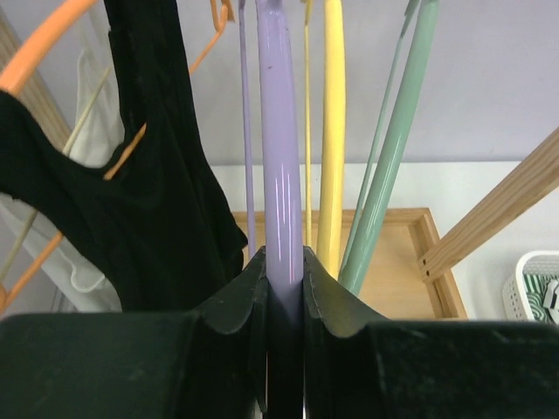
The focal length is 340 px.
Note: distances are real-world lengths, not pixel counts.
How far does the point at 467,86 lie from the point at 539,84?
0.486 ft

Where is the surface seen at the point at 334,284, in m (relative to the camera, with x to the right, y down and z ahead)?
(0.015, 0.021, 0.099)

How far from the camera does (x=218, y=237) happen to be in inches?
16.20

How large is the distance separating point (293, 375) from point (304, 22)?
514mm

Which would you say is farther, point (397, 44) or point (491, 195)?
point (397, 44)

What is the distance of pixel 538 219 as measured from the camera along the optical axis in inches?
29.81

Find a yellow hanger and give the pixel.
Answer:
(332,131)

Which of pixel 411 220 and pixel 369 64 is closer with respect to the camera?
pixel 369 64

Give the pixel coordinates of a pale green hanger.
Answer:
(393, 148)

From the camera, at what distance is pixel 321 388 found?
0.060 metres

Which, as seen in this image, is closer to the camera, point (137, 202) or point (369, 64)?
point (137, 202)

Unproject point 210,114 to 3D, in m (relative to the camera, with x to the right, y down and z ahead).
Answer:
(-0.142, -0.183, 0.653)

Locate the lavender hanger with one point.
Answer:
(281,167)

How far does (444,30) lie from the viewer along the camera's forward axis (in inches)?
21.83

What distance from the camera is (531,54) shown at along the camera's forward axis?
608mm

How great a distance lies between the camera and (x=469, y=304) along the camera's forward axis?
2.082 feet

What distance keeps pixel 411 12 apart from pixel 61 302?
2.431 ft

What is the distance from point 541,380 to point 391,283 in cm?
64.6

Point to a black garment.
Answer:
(149, 201)

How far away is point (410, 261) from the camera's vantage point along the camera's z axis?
0.666m

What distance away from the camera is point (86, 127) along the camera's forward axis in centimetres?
30.5

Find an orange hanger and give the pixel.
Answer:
[28, 58]
